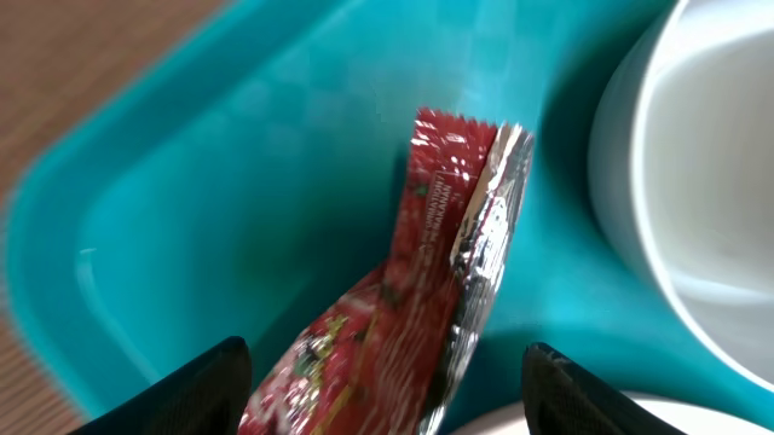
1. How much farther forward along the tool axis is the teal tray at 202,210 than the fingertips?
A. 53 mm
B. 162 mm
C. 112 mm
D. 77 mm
A.
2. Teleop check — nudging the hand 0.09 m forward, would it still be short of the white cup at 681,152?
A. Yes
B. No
B.
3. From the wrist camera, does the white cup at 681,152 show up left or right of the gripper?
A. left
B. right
B.
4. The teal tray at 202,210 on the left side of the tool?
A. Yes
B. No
A.
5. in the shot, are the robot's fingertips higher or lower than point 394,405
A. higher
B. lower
A.
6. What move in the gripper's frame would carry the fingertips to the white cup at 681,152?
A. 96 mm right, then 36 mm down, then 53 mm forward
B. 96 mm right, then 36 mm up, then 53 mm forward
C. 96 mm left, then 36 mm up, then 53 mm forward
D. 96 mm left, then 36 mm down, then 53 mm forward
B.
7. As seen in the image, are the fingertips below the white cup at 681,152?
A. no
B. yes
B.
